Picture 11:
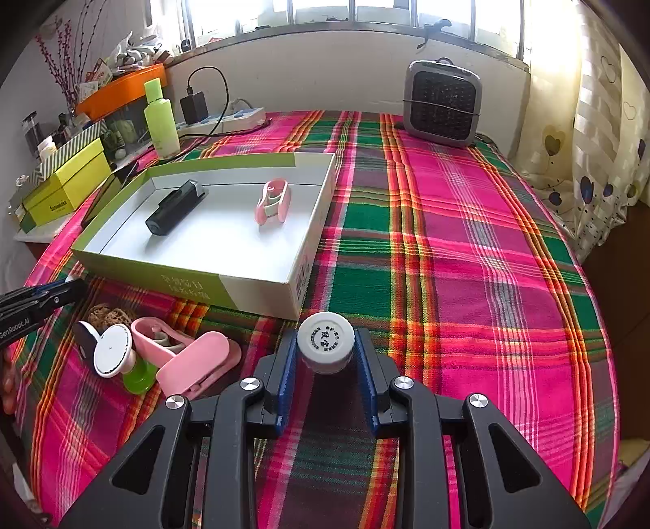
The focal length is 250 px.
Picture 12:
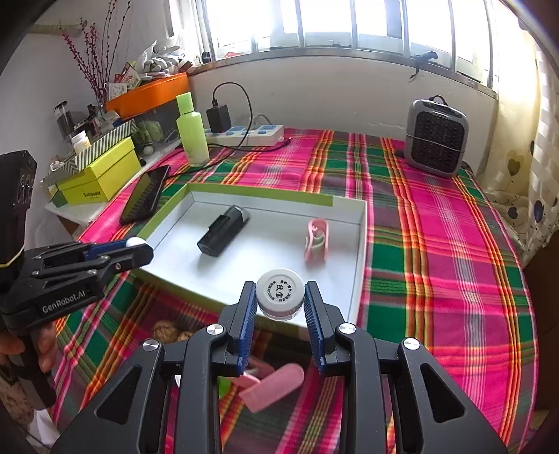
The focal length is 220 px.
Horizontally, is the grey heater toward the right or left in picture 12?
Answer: Right.
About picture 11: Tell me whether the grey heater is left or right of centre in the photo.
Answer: Right.
